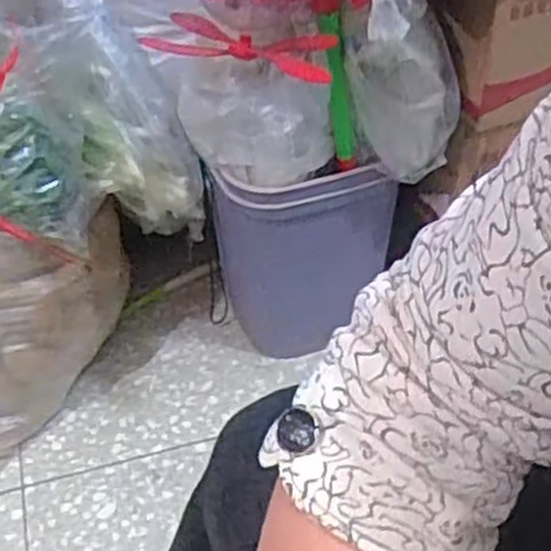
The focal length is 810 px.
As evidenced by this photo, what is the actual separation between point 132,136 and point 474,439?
2.874ft

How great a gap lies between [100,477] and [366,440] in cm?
77.4

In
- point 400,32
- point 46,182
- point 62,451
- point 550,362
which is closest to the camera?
point 550,362

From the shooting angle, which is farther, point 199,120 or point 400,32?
point 199,120

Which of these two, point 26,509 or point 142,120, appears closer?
point 26,509

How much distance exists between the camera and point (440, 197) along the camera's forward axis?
1.041m

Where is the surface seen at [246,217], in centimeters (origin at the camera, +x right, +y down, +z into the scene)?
(-3.6, -7.2, 101.9)

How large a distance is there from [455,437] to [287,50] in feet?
1.779

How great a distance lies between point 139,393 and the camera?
1.161 m

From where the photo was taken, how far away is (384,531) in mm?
330

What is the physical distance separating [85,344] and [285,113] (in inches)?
17.67

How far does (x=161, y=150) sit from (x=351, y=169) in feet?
1.023

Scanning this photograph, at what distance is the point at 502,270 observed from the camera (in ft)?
0.980

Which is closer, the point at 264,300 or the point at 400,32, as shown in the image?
the point at 400,32

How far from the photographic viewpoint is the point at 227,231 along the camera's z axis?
1114mm

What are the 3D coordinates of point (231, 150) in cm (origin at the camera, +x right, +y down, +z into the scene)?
(-5.1, -14.5, 94.8)

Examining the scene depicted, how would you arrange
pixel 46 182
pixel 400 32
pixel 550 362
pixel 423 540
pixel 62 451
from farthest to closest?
pixel 62 451 → pixel 46 182 → pixel 400 32 → pixel 423 540 → pixel 550 362

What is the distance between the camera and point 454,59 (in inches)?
33.59

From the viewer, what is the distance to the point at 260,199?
0.974m

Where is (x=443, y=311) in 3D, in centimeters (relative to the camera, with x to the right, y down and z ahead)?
(6.7, 1.4, 32.7)

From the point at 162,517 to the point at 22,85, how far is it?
543 mm

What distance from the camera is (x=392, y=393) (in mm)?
343

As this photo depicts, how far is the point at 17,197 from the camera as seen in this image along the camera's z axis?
96.1 cm
